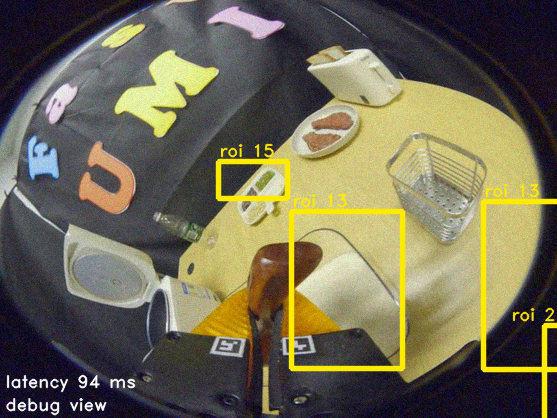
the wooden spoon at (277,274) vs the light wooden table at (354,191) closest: wooden spoon
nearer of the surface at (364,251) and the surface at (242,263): surface at (364,251)
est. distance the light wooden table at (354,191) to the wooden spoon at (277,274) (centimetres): 28.2
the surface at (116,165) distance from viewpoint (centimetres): 53.5
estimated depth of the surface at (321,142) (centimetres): 43.1
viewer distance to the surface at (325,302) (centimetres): 23.4
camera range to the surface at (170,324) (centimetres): 21.0
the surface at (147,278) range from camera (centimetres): 33.4
